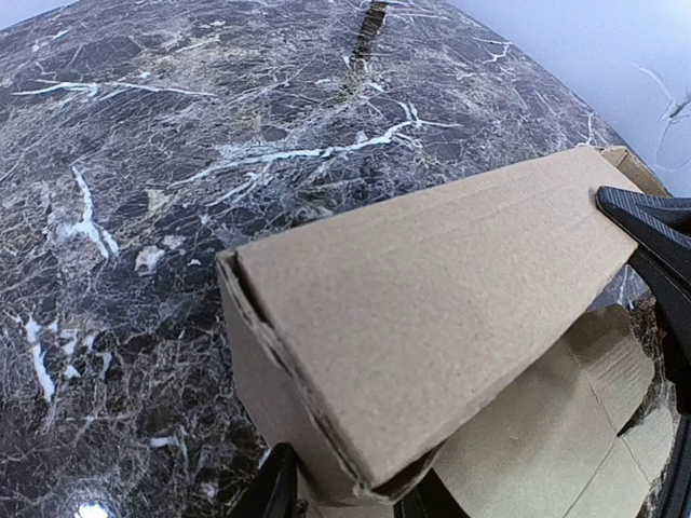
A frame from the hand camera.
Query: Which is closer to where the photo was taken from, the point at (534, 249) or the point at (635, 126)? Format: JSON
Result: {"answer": "point at (534, 249)"}
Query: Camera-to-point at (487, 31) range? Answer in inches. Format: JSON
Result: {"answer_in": 18.9}
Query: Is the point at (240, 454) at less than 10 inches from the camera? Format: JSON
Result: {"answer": true}
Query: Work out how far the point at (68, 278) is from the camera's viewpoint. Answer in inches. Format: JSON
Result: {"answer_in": 5.6}
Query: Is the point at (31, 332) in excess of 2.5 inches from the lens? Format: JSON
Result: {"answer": true}
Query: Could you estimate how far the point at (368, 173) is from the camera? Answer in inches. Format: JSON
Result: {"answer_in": 8.8}
